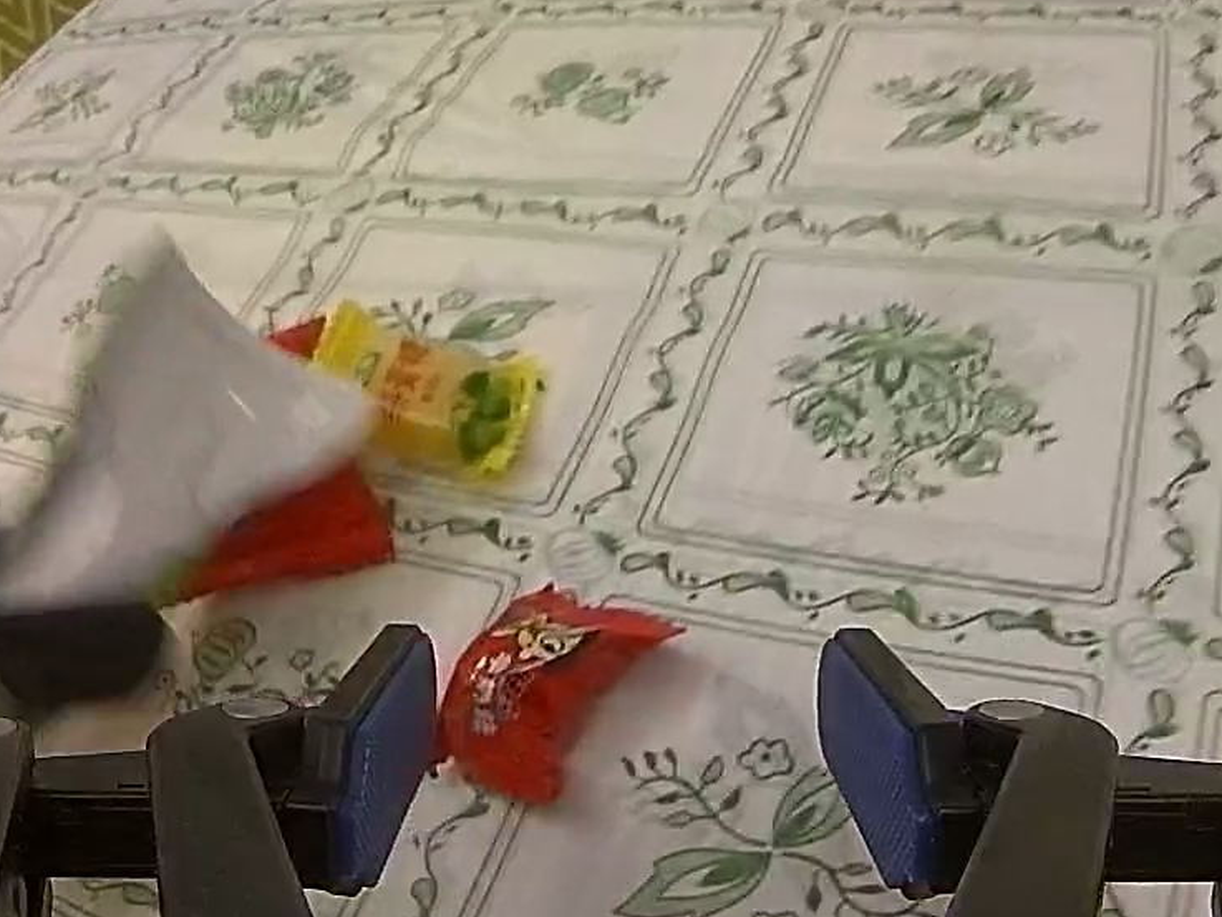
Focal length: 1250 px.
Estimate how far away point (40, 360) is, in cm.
29.4
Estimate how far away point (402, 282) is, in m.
0.279
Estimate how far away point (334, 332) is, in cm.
23.9
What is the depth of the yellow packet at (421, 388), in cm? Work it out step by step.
Real size ~ 2.3 cm
Edge pixels: (400, 458), (436, 343)
Size in pixels = sqrt((436 - 400)**2 + (458 - 343)**2) = 121 px
Depth = focal length * real size / size in pixels = 1250 * 2.3 / 121 = 23.8 cm
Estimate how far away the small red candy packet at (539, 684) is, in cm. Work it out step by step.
Real size ~ 3.5 cm
Edge pixels: (470, 780), (598, 605)
Size in pixels = sqrt((598 - 470)**2 + (780 - 605)**2) = 217 px
Depth = focal length * real size / size in pixels = 1250 * 3.5 / 217 = 20.2 cm
